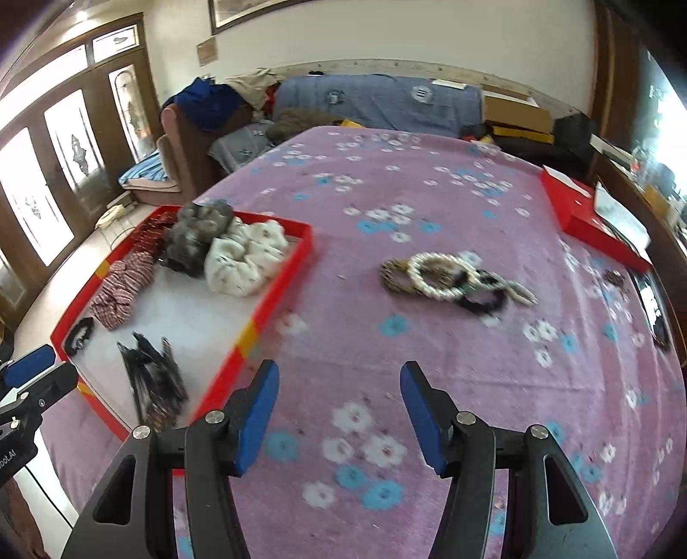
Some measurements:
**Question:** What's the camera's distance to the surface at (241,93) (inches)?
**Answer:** ~52.8 inches.

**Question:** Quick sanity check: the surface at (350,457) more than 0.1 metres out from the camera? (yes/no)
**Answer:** Yes.

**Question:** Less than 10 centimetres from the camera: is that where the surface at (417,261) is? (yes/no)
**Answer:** No.

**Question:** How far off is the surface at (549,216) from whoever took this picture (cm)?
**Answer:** ~32.5 centimetres.

